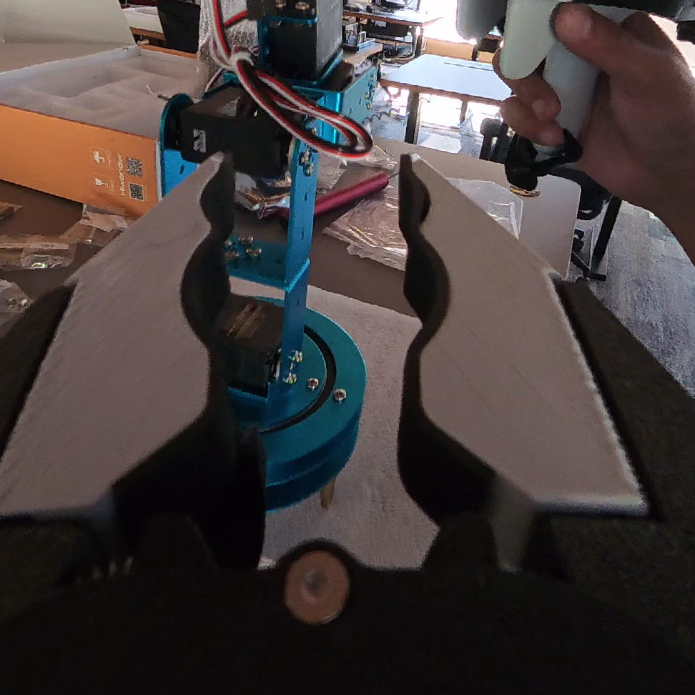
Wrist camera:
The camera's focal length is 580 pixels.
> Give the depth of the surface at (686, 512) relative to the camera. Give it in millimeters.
69
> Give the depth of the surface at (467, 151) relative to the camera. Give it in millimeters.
3876
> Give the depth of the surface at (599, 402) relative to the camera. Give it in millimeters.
78
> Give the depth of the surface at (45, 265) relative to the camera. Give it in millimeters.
458
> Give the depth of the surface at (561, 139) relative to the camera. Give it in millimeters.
307
